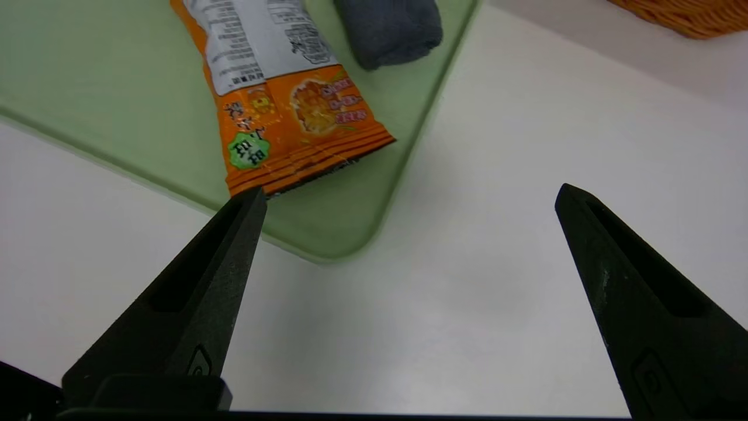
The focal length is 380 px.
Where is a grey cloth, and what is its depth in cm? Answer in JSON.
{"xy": [393, 27], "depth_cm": 22.9}
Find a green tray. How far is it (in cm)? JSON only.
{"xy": [105, 86], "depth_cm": 26.2}
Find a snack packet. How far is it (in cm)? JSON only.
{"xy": [300, 127], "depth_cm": 22.6}
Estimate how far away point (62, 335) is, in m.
0.25
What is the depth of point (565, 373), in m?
0.26
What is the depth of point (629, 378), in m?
0.08
